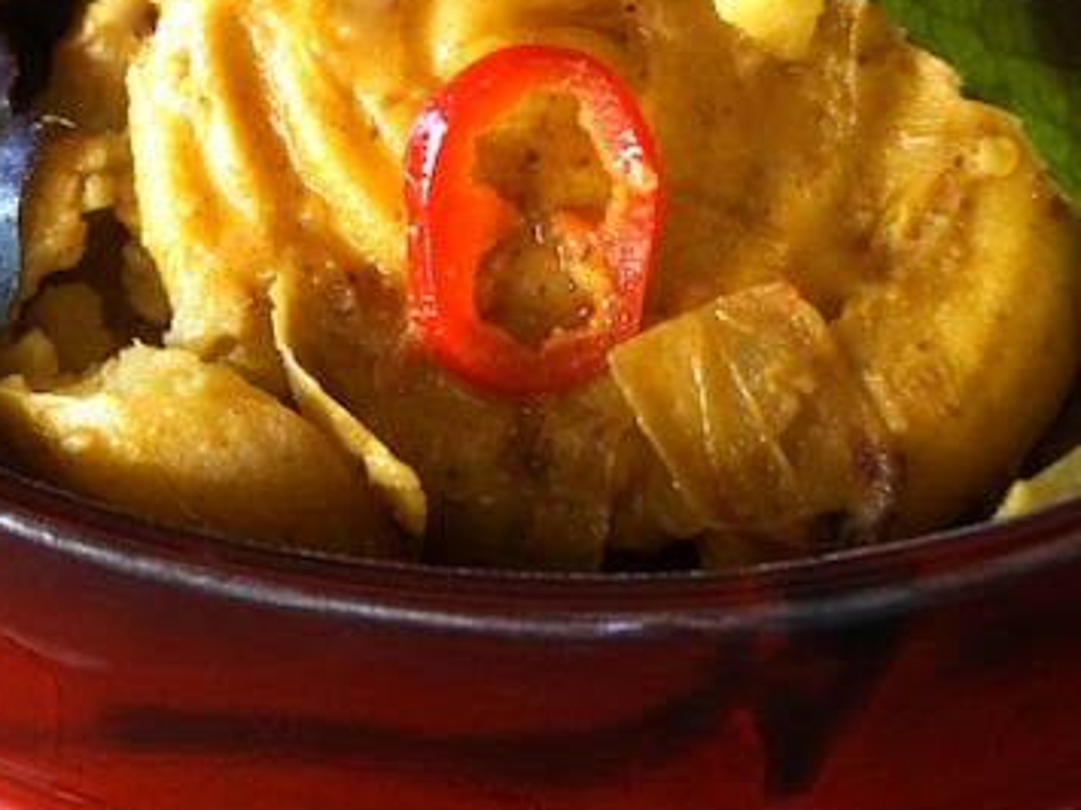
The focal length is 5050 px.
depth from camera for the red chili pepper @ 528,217 28 centimeters
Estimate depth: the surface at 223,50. 28 centimeters
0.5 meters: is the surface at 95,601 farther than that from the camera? no
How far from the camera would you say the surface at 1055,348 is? 28 centimeters
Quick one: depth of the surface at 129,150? 29 centimeters
